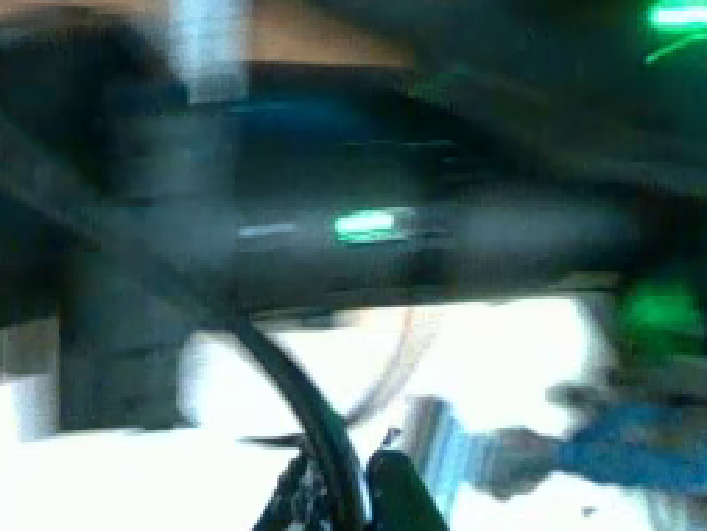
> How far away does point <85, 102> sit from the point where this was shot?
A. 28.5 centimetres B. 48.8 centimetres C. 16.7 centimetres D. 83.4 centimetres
C.
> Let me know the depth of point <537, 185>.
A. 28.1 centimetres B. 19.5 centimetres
B.
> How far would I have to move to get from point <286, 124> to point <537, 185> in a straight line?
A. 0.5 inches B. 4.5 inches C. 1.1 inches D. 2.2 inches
D.
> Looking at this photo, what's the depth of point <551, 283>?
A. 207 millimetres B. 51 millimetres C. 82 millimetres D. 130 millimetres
A.
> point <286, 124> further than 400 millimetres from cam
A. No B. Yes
A.
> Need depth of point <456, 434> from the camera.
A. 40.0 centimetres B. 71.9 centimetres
B.
